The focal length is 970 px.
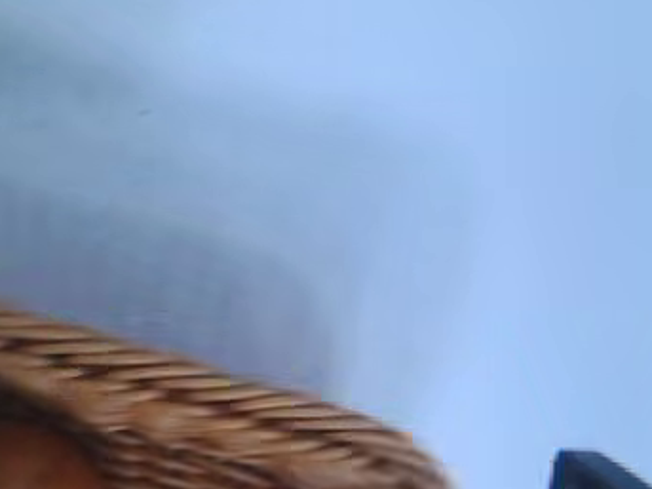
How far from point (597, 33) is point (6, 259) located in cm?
22.2

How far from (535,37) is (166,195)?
0.141 metres

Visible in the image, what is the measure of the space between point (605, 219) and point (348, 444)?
0.476ft

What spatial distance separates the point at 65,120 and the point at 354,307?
4.75 inches

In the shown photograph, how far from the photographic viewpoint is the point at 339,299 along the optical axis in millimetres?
340

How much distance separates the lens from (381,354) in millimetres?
340

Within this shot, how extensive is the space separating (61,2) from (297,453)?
0.185 meters

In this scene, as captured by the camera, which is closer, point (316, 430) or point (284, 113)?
point (316, 430)

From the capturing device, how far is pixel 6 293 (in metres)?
0.330

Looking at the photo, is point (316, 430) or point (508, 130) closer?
point (316, 430)

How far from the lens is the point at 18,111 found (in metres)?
0.336

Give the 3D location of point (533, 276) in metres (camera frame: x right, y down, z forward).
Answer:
(0.071, 0.011, 0.347)

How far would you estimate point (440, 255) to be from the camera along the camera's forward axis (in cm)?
34.5

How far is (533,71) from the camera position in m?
0.353

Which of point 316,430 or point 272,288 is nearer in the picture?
point 316,430

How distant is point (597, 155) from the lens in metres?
0.353

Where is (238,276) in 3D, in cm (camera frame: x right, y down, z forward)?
(-3.0, 1.1, 33.7)

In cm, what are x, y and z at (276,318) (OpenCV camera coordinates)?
(-1.7, 2.6, 33.8)

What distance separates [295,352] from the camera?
337 millimetres

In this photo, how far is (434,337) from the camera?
34.2 centimetres

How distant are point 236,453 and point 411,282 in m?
0.084
